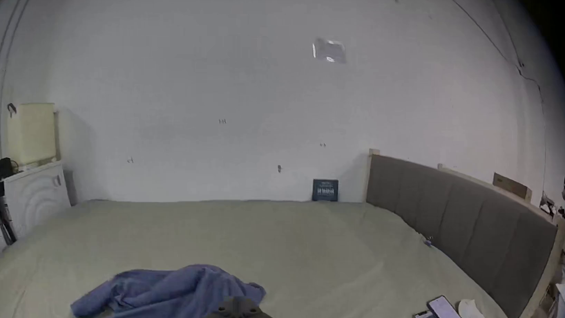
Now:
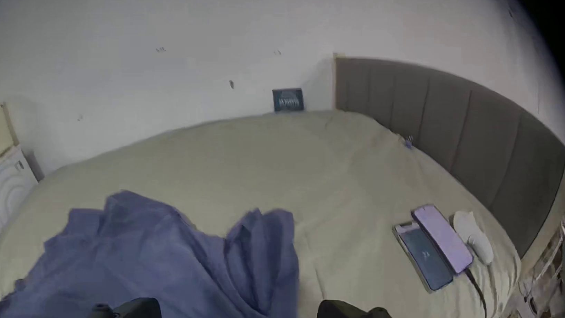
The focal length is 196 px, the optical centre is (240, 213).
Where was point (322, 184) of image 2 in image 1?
[363, 281]
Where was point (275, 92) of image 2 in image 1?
[315, 181]
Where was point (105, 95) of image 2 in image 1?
[161, 147]
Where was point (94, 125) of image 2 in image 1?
[143, 172]
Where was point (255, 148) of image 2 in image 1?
[304, 240]
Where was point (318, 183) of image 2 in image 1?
[359, 280]
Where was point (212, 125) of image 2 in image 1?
[258, 205]
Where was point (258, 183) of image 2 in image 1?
[312, 276]
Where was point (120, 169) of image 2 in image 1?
[172, 229]
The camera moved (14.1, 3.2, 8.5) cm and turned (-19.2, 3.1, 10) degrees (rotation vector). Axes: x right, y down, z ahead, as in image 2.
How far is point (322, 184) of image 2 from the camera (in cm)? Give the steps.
Match in image 1: (363, 281)
Lens distortion: too large to triangulate
Depth by eye ≈ 40.3 cm
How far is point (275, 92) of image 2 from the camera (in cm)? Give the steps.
Match in image 1: (315, 181)
Lens distortion: too large to triangulate
Depth by eye ≈ 96.7 cm
